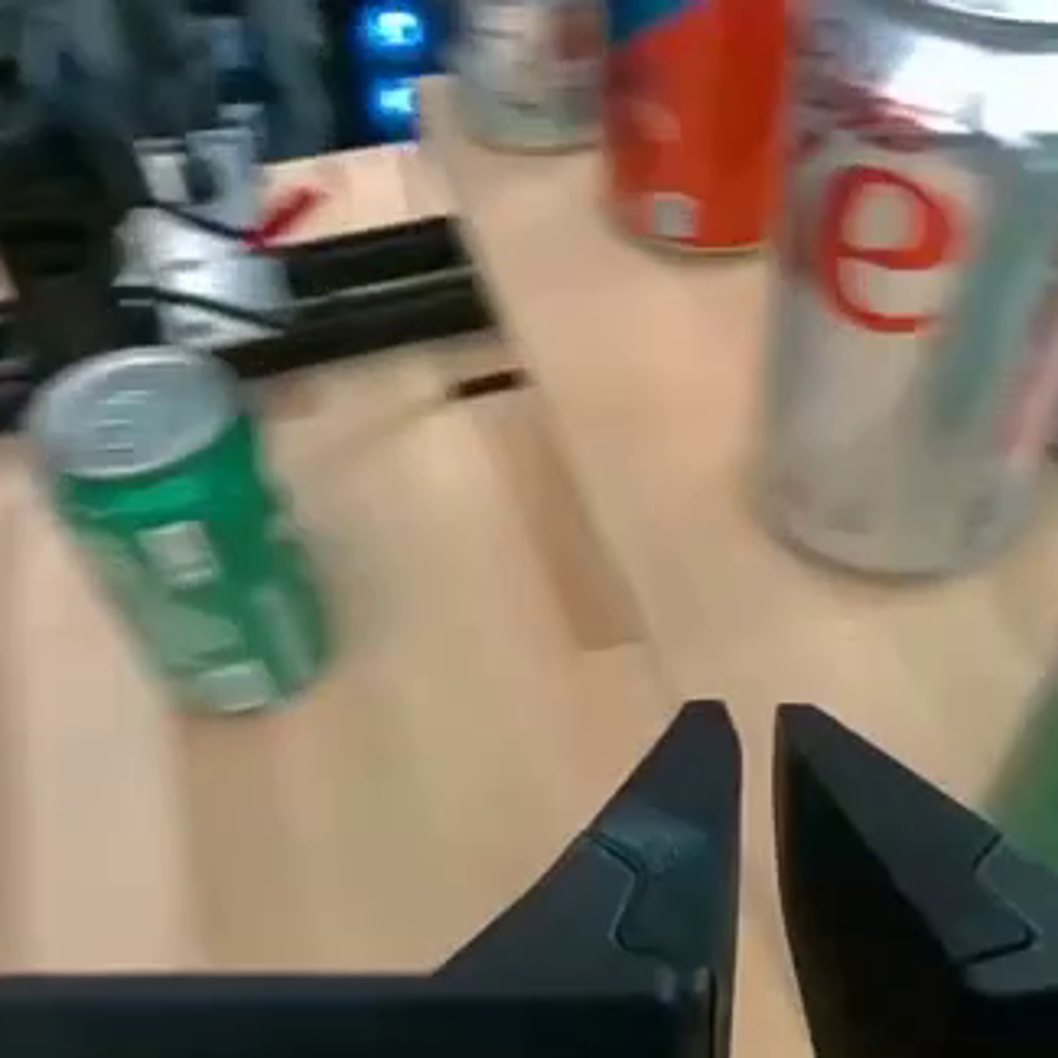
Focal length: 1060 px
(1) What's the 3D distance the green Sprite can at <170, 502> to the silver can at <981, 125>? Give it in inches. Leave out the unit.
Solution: 9.3
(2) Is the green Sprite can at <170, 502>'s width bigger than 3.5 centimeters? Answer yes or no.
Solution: Yes.
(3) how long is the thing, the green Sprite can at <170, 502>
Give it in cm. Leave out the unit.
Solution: 12.5
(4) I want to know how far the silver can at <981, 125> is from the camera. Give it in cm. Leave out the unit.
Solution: 15.8
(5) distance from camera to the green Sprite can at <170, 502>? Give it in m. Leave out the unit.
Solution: 0.295
